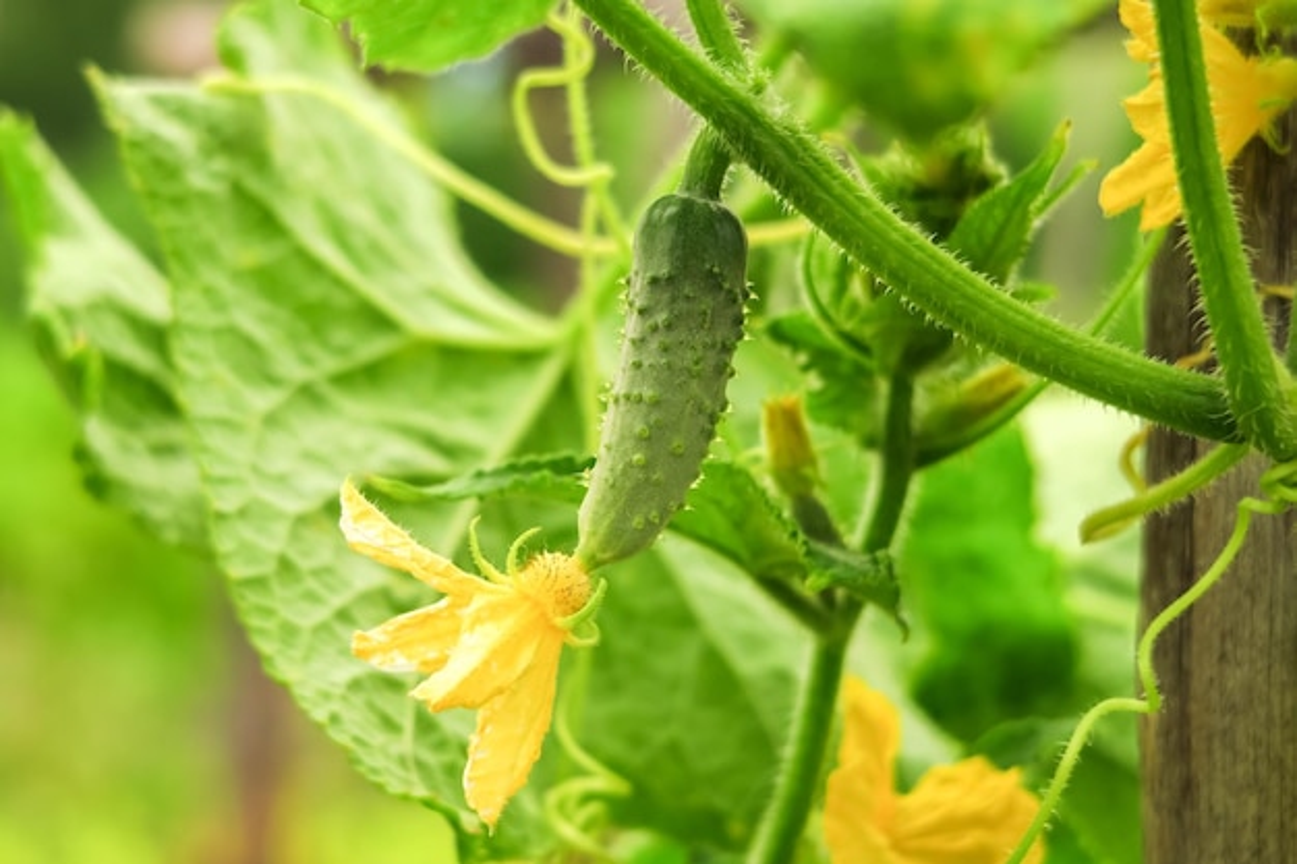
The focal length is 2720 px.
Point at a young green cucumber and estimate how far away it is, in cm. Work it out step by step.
Pixel: (668, 373)
Endpoints: (614, 560), (709, 204)
Apparent span = sqrt((709 - 614)**2 + (560 - 204)**2) = 368 px
Actual span ~ 6.2 cm
Depth = focal length * actual span / apparent span = 2720 * 6.2 / 368 = 45.8 cm
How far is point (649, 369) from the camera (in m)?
0.456
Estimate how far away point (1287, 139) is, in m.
0.529
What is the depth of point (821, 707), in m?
0.556
